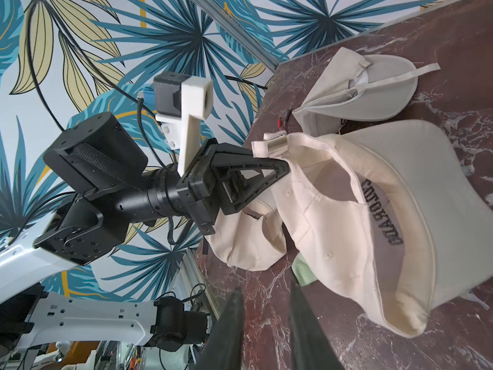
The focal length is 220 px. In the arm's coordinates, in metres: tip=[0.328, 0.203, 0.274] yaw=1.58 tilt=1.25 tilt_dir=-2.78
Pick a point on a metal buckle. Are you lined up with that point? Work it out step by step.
Metal buckle: pixel (277, 143)
Spot straight below the gripper: (435, 329)
Gap right in the image ≈ -0.033 m
Gap up in the image ≈ 0.141 m
Image right, in the arm's axes = (cos(yaw), sin(yaw)) = (cos(1.58), sin(1.58)) = (-0.009, 1.000)
Image up, in the arm's axes = (-sin(yaw), cos(yaw)) = (-1.000, -0.009)
Move = gap right × image right + gap up × image up = -0.033 × (-0.009, 1.000) + 0.141 × (-1.000, -0.009) = (-0.141, -0.034) m
New position = tip + move = (0.328, 0.203) + (-0.141, -0.034) = (0.187, 0.169) m
Distance to move = √((-0.141)² + (-0.034)²) = 0.145 m
Lined up (within 0.02 m)? 0.145 ≥ 0.02, so no
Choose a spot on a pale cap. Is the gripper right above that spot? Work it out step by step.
Pale cap: pixel (362, 88)
Spot straight below the gripper: (435, 329)
Gap right in the image ≈ 0.032 m (as if seen from straight overhead; perspective puts the point's pixel left of the landing spot)
Gap up in the image ≈ 0.343 m
Image right, in the arm's axes = (cos(yaw), sin(yaw)) = (cos(1.58), sin(1.58)) = (-0.009, 1.000)
Image up, in the arm's axes = (-sin(yaw), cos(yaw)) = (-1.000, -0.009)
Move = gap right × image right + gap up × image up = 0.032 × (-0.009, 1.000) + 0.343 × (-1.000, -0.009) = (-0.343, 0.029) m
New position = tip + move = (0.328, 0.203) + (-0.343, 0.029) = (-0.015, 0.232) m
Distance to move = √((-0.343)² + 0.029²) = 0.344 m
Lined up (within 0.02 m)? 0.344 ≥ 0.02, so no
